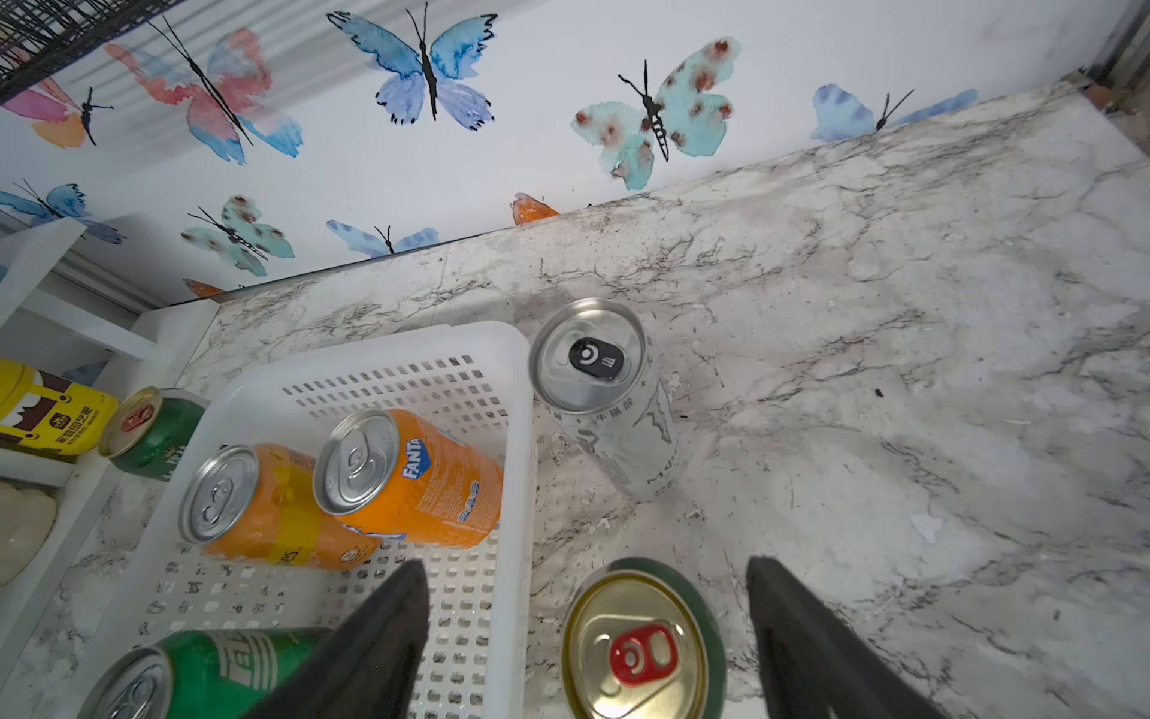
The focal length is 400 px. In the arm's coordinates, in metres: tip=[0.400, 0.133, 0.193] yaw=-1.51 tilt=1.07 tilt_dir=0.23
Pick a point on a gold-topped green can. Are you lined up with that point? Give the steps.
Gold-topped green can: at (150, 430)
Spot straight below the gripper: (635, 607)
Gap right in the image ≈ -0.353 m
Gap up in the image ≈ 0.108 m
Image right, in the arm's axes = (cos(yaw), sin(yaw)) = (cos(-1.51), sin(-1.51)) = (0.061, -0.998)
Image up, in the arm's axes = (-sin(yaw), cos(yaw)) = (0.998, 0.061)
Move = gap right × image right + gap up × image up = -0.353 × (0.061, -0.998) + 0.108 × (0.998, 0.061) = (0.086, 0.359) m
New position = tip + move = (0.400, 0.133) + (0.086, 0.359) = (0.486, 0.492) m
Distance to move = √(0.086² + 0.359²) = 0.369 m
Lined up (within 0.02 m)? 0.369 ≥ 0.02, so no
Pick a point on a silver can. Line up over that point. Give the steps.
Silver can: at (601, 390)
Spot straight below the gripper: (635, 607)
Gap right in the image ≈ -0.003 m
Gap up in the image ≈ 0.070 m
Image right, in the arm's axes = (cos(yaw), sin(yaw)) = (cos(-1.51), sin(-1.51)) = (0.061, -0.998)
Image up, in the arm's axes = (-sin(yaw), cos(yaw)) = (0.998, 0.061)
Move = gap right × image right + gap up × image up = -0.003 × (0.061, -0.998) + 0.070 × (0.998, 0.061) = (0.070, 0.007) m
New position = tip + move = (0.400, 0.133) + (0.070, 0.007) = (0.470, 0.140) m
Distance to move = √(0.070² + 0.007²) = 0.070 m
Lined up to begin with (within 0.02 m)? 0.070 ≥ 0.02, so no
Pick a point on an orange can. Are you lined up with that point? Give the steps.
Orange can: at (405, 483)
Spot straight below the gripper: (635, 607)
Gap right in the image ≈ -0.117 m
Gap up in the image ≈ 0.053 m
Image right, in the arm's axes = (cos(yaw), sin(yaw)) = (cos(-1.51), sin(-1.51)) = (0.061, -0.998)
Image up, in the arm's axes = (-sin(yaw), cos(yaw)) = (0.998, 0.061)
Move = gap right × image right + gap up × image up = -0.117 × (0.061, -0.998) + 0.053 × (0.998, 0.061) = (0.046, 0.120) m
New position = tip + move = (0.400, 0.133) + (0.046, 0.120) = (0.446, 0.253) m
Distance to move = √(0.046² + 0.120²) = 0.129 m
Lined up (within 0.02 m)? 0.129 ≥ 0.02, so no
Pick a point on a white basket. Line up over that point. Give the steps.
White basket: at (449, 372)
Spot straight below the gripper: (635, 607)
Gap right in the image ≈ -0.124 m
Gap up in the image ≈ 0.133 m
Image right, in the arm's axes = (cos(yaw), sin(yaw)) = (cos(-1.51), sin(-1.51)) = (0.061, -0.998)
Image up, in the arm's axes = (-sin(yaw), cos(yaw)) = (0.998, 0.061)
Move = gap right × image right + gap up × image up = -0.124 × (0.061, -0.998) + 0.133 × (0.998, 0.061) = (0.125, 0.132) m
New position = tip + move = (0.400, 0.133) + (0.125, 0.132) = (0.525, 0.265) m
Distance to move = √(0.125² + 0.132²) = 0.182 m
Lined up to begin with (within 0.02 m)? 0.182 ≥ 0.02, so no
